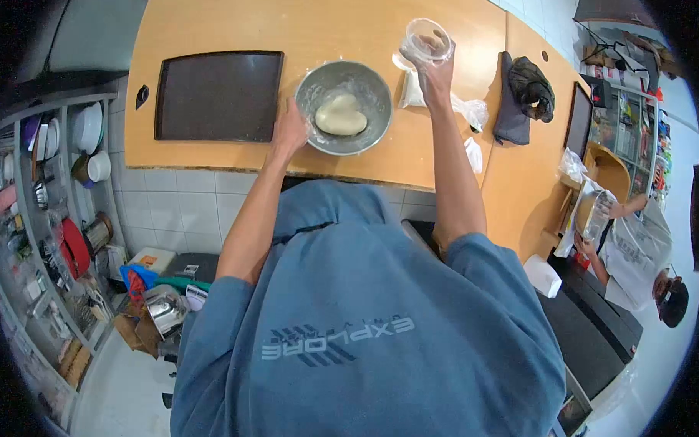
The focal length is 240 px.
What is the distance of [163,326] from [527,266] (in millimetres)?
1735

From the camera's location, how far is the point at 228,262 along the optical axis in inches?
12.65

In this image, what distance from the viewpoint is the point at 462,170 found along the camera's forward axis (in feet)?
1.140

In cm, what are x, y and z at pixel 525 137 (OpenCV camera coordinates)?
(60.2, -27.7, 60.8)

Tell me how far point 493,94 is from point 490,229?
1.671 ft

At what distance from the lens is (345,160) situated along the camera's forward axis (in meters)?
0.610

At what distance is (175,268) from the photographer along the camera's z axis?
1.205 metres

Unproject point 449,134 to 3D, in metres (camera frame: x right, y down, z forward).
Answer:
(0.169, -0.142, 0.354)

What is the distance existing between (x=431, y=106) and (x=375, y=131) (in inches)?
7.56

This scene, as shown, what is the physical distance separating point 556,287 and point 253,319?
120.8 centimetres

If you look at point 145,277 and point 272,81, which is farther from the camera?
point 145,277

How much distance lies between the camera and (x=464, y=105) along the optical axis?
0.528 metres

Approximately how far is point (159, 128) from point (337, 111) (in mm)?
511

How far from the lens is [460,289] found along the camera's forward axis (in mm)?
241

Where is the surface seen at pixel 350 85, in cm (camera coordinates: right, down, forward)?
(0.1, -32.8, 51.8)

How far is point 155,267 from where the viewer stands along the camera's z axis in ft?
3.608

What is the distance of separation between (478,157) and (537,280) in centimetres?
69.9

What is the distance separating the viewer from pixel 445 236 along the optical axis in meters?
0.351

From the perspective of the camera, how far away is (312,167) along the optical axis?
23.94 inches
